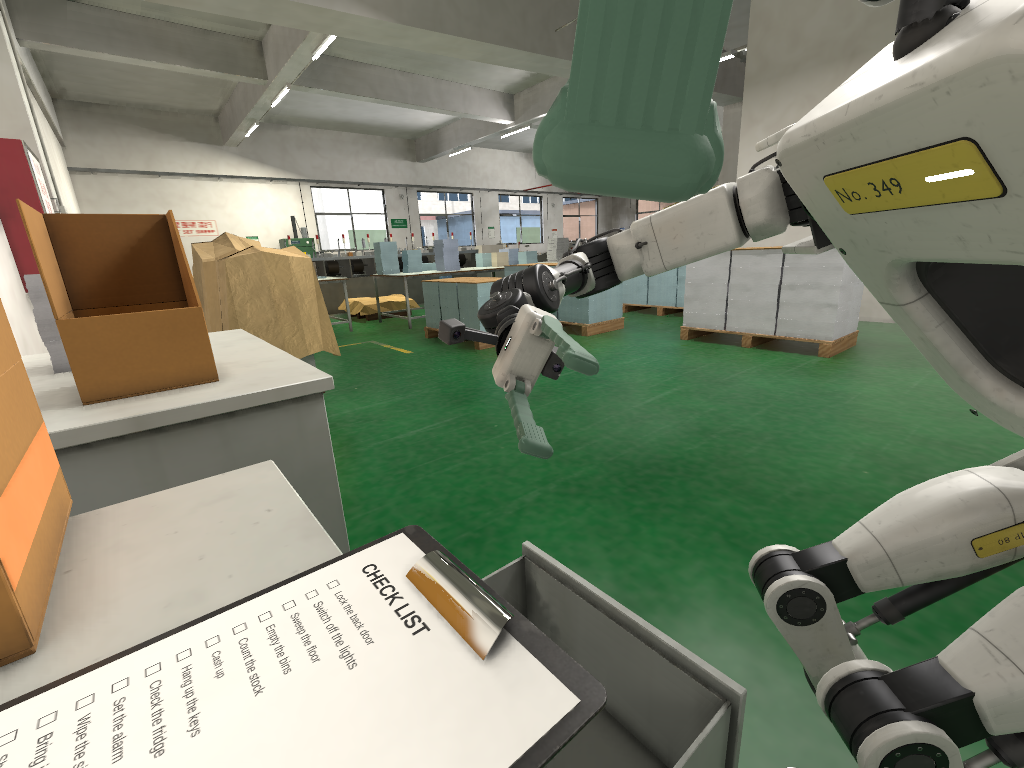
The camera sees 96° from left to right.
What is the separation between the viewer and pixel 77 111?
34.676 ft

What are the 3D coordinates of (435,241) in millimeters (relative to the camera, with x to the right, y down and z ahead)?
(-1165, -2171, 6977)

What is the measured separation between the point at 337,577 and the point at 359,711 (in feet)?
0.393

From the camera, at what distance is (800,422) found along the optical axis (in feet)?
8.391

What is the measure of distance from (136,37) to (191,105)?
15.579 ft

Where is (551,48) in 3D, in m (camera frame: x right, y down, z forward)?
(0.588, -4.998, 6.823)

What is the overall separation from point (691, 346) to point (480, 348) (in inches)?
84.44

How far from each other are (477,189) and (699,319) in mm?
14638

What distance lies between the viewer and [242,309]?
3065 millimetres

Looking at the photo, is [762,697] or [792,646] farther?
[762,697]

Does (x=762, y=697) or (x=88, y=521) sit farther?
(x=762, y=697)

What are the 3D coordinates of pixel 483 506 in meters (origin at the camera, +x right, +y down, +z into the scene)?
(-0.117, 0.501, 1.875)

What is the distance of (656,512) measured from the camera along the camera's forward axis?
5.812 ft

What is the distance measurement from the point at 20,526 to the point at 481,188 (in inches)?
736.23

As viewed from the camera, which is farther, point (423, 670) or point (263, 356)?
point (263, 356)

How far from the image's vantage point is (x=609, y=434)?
2.527 m

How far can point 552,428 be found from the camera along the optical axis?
8.703ft

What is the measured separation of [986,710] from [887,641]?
2.986 feet

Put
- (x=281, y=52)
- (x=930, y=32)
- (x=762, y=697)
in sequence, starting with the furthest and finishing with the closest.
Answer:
(x=281, y=52) → (x=762, y=697) → (x=930, y=32)

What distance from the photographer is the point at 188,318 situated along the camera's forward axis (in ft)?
3.045

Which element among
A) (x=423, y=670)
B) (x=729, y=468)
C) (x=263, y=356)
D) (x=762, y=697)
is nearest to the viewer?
(x=423, y=670)

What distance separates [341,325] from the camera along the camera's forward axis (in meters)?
7.238

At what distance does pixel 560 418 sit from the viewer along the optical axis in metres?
2.802
